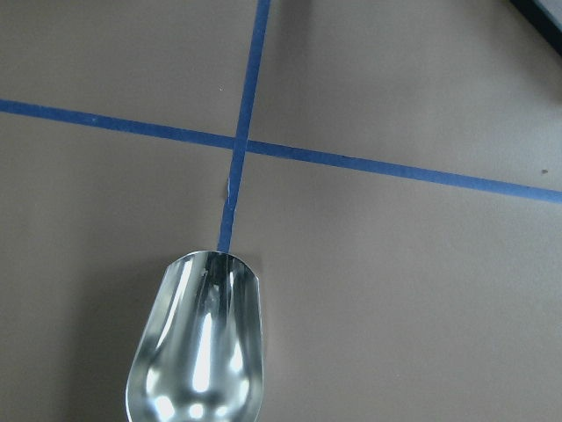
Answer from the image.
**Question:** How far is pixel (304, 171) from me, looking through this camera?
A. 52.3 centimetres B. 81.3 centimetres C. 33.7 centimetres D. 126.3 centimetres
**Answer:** C

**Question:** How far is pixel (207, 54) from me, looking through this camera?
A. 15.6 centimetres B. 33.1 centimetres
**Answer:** B

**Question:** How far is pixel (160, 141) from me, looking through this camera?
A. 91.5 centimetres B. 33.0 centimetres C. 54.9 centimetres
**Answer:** B

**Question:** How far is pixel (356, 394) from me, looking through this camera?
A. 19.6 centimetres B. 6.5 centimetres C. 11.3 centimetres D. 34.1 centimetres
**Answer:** D

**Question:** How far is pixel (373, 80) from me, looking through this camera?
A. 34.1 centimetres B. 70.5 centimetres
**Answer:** A

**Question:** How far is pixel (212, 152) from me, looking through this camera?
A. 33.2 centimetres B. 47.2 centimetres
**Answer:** A

